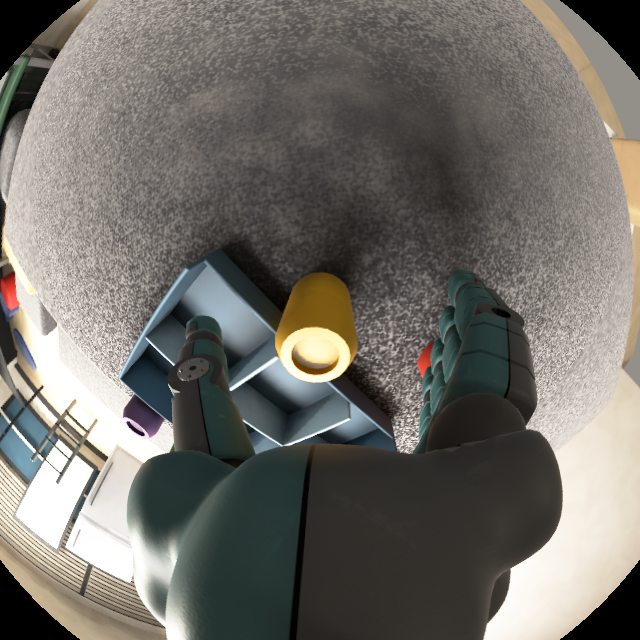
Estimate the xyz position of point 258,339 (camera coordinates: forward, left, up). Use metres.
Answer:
(0.241, 0.063, -0.020)

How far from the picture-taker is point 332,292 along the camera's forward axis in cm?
17.4

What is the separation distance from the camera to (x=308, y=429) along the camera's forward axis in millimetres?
251

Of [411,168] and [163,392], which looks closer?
[411,168]

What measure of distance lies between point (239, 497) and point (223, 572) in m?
0.01

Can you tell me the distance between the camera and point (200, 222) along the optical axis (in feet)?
0.62

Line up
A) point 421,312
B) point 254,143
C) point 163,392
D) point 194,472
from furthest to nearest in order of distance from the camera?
point 163,392 > point 421,312 > point 254,143 > point 194,472

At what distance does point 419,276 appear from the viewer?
0.680ft

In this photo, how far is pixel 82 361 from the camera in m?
1.40

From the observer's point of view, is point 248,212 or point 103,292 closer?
point 248,212

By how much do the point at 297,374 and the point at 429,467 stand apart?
13.1 cm

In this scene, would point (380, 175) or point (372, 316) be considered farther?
point (372, 316)

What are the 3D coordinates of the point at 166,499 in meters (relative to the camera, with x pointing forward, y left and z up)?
(0.032, 0.031, -0.037)

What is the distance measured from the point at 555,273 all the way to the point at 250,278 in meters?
0.35

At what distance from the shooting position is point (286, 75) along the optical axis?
0.12 metres

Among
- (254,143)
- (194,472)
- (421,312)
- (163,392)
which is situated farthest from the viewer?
(163,392)

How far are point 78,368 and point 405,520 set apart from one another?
279.3 cm

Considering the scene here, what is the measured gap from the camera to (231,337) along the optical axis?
0.791 feet

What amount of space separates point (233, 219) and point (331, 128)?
0.372 feet

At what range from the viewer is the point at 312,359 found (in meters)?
0.16

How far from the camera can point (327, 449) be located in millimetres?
37

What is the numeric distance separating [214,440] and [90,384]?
273.6 centimetres

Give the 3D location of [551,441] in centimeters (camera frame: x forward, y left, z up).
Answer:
(39.4, -66.0, -34.7)
